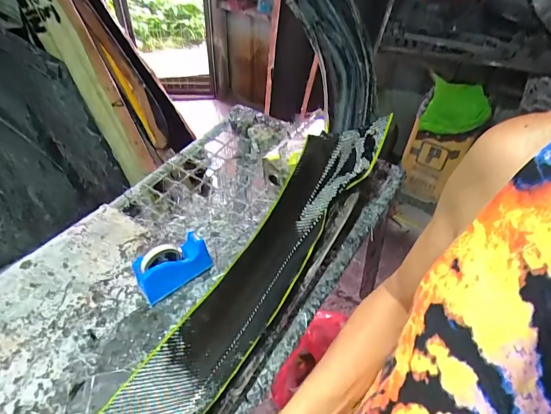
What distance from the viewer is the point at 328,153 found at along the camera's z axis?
887 millimetres

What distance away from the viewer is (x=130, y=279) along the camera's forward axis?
0.845 meters

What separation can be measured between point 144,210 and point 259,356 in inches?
20.87

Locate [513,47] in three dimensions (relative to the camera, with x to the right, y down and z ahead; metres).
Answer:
(0.882, -0.590, 1.366)

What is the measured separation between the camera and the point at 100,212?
3.234 ft

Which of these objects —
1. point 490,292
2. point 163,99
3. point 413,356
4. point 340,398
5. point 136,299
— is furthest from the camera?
point 163,99

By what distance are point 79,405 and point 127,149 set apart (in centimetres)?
122.6

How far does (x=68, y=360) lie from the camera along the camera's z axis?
0.714 m

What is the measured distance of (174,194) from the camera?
1043 mm

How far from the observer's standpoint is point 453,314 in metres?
0.255

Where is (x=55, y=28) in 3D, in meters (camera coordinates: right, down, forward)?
(-0.878, -0.714, 1.471)

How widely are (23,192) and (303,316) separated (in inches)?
52.82

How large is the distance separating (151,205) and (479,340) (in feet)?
2.988

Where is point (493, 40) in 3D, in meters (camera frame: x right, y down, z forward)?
(0.811, -0.617, 1.368)

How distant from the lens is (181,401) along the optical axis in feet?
2.039

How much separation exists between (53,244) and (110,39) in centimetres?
132.1

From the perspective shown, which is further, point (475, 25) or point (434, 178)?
point (434, 178)

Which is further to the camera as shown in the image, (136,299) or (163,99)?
(163,99)

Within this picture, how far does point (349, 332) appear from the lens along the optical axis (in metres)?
0.442

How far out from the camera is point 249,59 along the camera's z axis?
262.2 centimetres

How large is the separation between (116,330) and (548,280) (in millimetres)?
753

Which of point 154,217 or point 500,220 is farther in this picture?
point 154,217

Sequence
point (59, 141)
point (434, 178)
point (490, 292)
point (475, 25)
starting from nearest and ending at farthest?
point (490, 292)
point (475, 25)
point (59, 141)
point (434, 178)
